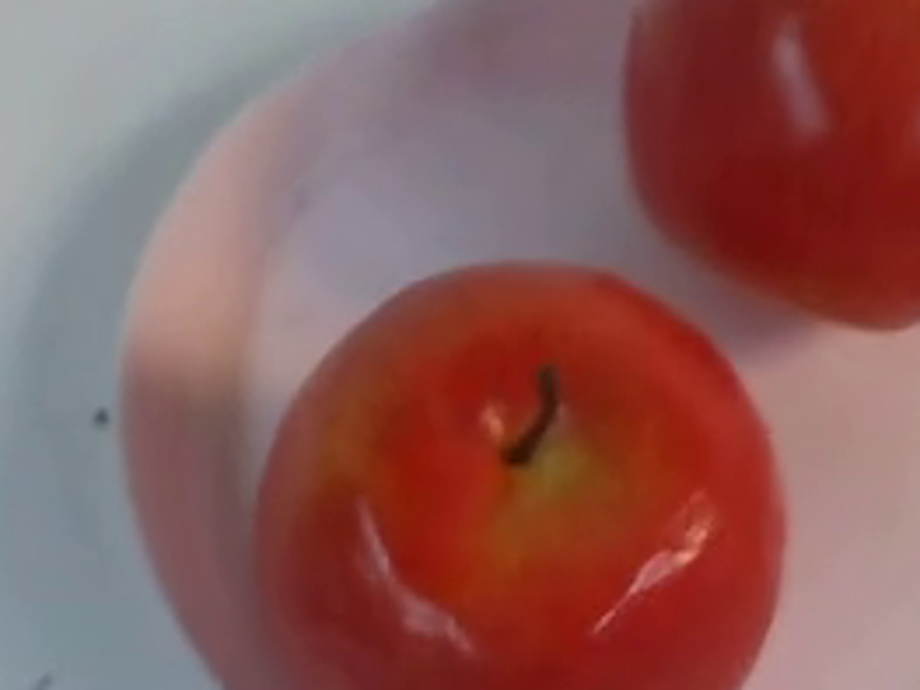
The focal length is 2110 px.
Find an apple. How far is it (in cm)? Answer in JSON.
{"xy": [519, 544], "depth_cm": 28.5}
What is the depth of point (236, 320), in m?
0.375
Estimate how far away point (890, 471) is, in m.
0.378
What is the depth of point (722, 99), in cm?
33.4
